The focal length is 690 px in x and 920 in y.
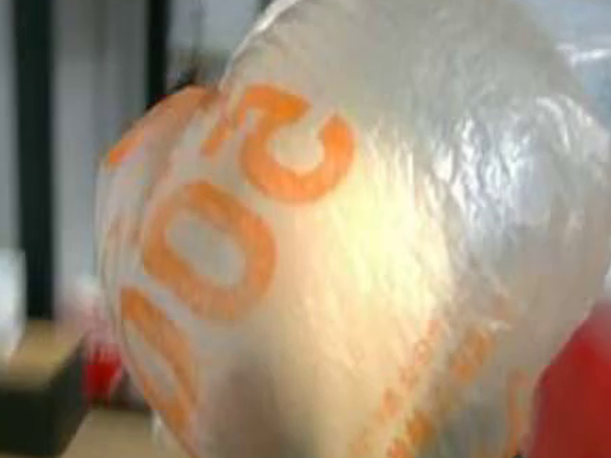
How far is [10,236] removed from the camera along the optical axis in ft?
3.04

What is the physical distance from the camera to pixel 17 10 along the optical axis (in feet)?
2.58

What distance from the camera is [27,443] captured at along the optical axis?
657 mm

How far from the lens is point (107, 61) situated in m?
1.10

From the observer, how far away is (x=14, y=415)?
651 mm

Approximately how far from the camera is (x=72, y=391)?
2.302ft

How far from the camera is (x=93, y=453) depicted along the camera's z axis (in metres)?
0.69

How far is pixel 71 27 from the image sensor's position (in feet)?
3.13

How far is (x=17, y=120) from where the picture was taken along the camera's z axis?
825mm
